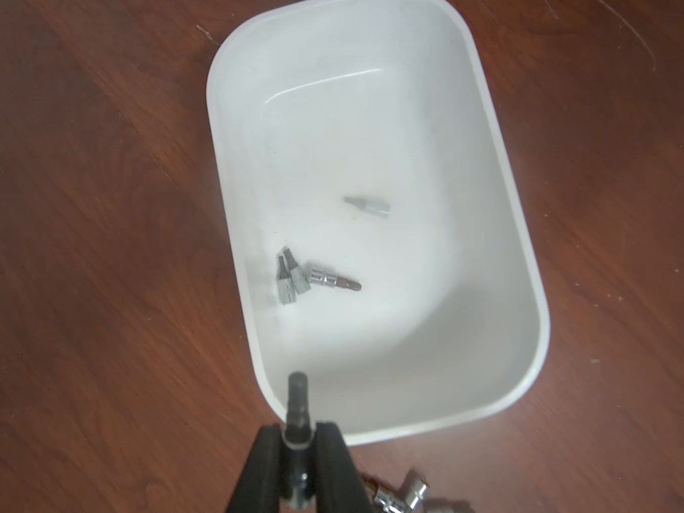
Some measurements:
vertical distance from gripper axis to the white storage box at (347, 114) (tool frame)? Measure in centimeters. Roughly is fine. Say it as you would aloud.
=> Five centimetres up
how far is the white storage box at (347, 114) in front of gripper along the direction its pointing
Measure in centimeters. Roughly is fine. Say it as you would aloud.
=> Twenty-two centimetres
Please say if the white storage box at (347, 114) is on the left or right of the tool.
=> Right
